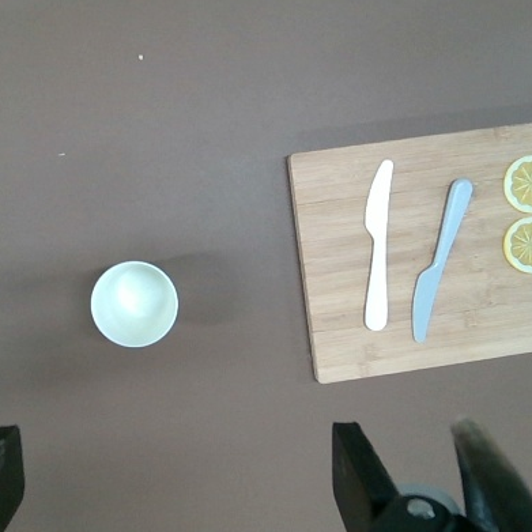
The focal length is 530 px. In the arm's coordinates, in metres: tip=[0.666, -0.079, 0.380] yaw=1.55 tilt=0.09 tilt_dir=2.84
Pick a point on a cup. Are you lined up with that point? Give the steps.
Cup: pixel (134, 300)
Spot straight below the gripper: (188, 288)
Error right in the picture ~ -0.056 m
Error up in the picture ~ -0.010 m
Picture right, in the arm's axes = (cos(yaw), sin(yaw)) = (cos(1.55), sin(1.55)) = (0.021, 1.000)
Picture up, in the arm's axes = (-sin(yaw), cos(yaw)) = (-1.000, 0.021)
Move = error right * picture right + error up * picture up = -0.056 * (0.021, 1.000) + (-0.010) * (-1.000, 0.021) = (0.009, -0.056) m
Goal = tip + move = (0.666, -0.079) + (0.009, -0.056) = (0.675, -0.135) m
Length of the move = sqrt(0.009**2 + (-0.056)**2) = 0.057 m
Lined up (within 0.02 m)? 0.057 >= 0.02, so no
